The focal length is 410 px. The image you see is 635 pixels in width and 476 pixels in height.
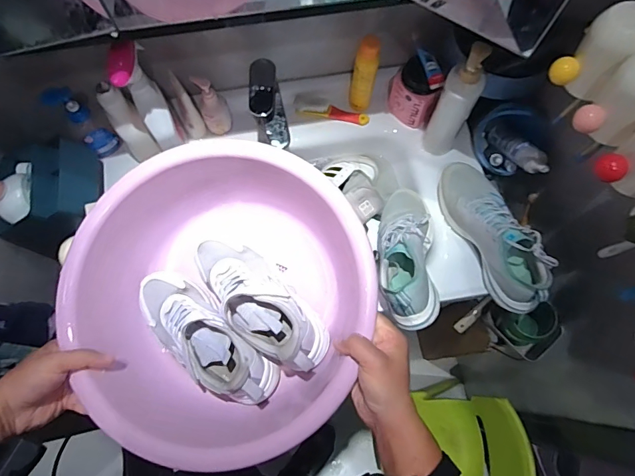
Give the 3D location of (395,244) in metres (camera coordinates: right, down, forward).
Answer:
(0.133, 0.012, 0.695)

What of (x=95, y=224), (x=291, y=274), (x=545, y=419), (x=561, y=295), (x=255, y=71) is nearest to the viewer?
(x=95, y=224)

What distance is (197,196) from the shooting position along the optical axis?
0.630 meters

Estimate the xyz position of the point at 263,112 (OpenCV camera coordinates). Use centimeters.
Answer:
(-9.3, -21.8, 71.1)

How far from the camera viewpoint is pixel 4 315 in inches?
24.06

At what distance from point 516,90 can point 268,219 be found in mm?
521

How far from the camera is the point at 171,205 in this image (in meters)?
0.603

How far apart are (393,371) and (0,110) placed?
827 millimetres

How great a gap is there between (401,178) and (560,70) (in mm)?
393

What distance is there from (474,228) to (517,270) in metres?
0.109

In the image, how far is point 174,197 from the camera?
1.961ft

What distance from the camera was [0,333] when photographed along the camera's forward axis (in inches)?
22.97

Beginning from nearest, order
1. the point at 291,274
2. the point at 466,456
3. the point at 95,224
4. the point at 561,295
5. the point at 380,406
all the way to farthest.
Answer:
the point at 380,406, the point at 95,224, the point at 291,274, the point at 561,295, the point at 466,456

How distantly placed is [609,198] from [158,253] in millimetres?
736

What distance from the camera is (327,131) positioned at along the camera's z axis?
87.9 centimetres

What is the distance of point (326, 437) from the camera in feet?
4.470

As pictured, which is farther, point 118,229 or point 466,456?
point 466,456

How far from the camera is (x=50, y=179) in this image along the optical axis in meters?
0.714

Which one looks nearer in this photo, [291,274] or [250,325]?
[250,325]

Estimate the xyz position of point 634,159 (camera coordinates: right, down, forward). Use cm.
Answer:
(37.3, -9.3, 48.4)

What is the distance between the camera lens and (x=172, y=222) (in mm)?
628

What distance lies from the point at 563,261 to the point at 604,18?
1.566ft
